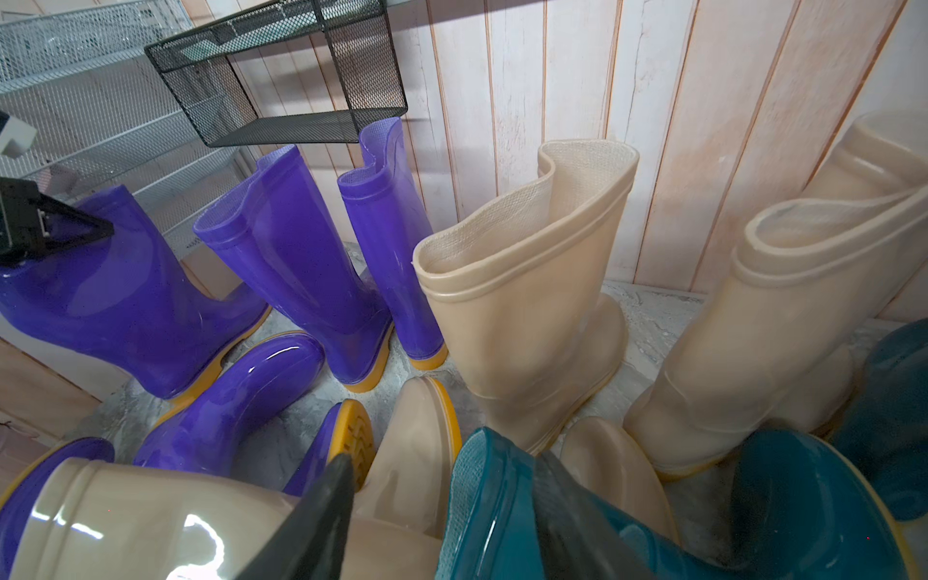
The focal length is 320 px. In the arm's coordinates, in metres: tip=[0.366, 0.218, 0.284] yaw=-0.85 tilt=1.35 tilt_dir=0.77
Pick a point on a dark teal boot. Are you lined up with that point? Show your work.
Dark teal boot: pixel (502, 532)
Spot straight below the gripper: (487, 556)
Gap right in the image ≈ 0.008 m
Gap up in the image ≈ 0.008 m
Image right, in the arm's axes = (cos(yaw), sin(yaw)) = (cos(-0.85), sin(-0.85)) = (0.660, -0.751)
Image up, in the arm's axes = (-sin(yaw), cos(yaw)) = (0.751, 0.660)
Move = gap right × image right + gap up × image up = 0.008 × (0.660, -0.751) + 0.008 × (0.751, 0.660) = (0.011, -0.001) m
New position = tip + move = (0.366, 0.218) + (0.011, -0.001) = (0.377, 0.217) m
Length of the move = √(0.011² + (-0.001)²) = 0.011 m
Lined up (within 0.02 m)? 0.011 < 0.02, so yes
